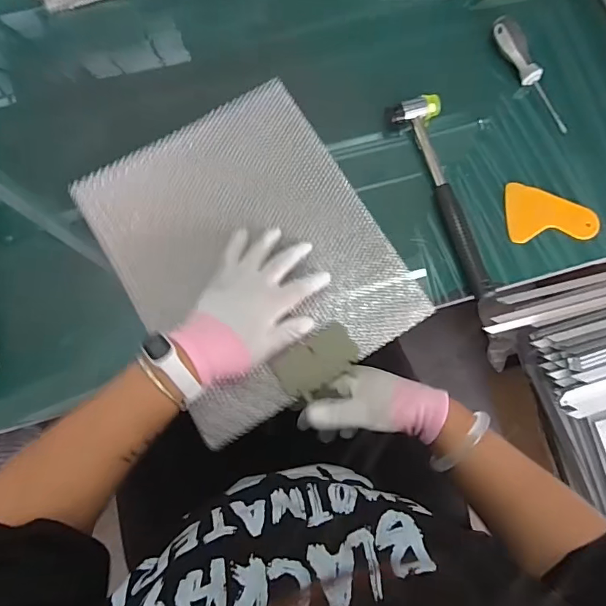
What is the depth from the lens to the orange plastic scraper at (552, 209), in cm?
50.3
